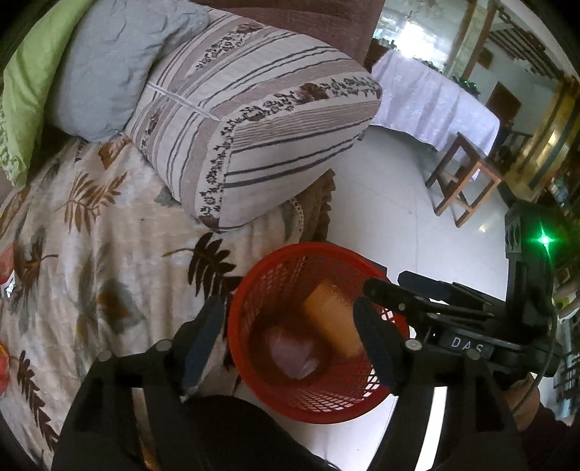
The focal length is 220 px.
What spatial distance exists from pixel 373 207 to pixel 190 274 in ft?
3.332

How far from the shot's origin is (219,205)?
0.219 meters

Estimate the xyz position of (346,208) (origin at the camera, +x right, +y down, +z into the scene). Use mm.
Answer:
(268, -155, 1016)

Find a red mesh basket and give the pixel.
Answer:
(308, 406)

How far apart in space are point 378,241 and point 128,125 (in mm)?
992

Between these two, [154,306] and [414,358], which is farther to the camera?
[154,306]

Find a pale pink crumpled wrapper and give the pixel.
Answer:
(292, 353)

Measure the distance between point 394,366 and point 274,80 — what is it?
281 mm

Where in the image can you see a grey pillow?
(109, 69)

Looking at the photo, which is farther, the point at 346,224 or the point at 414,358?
the point at 346,224

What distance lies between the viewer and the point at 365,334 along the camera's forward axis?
0.090 metres

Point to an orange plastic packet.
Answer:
[332,319]

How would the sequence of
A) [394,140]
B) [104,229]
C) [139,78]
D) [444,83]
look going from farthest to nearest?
1. [394,140]
2. [444,83]
3. [139,78]
4. [104,229]

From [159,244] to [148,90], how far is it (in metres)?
0.357

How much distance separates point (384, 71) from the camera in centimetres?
101.6

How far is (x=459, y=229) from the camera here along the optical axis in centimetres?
115.1

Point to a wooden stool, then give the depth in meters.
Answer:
(464, 181), 0.937 meters

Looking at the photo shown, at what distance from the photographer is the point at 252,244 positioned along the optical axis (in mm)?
273

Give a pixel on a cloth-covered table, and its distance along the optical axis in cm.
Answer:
(435, 105), 103.0 cm

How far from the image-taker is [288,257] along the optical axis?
0.852 ft

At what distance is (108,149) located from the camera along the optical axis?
12.72 inches

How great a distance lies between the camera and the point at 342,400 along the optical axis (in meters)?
0.194

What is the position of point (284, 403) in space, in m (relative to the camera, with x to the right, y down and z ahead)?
(-0.005, 0.148, 0.164)
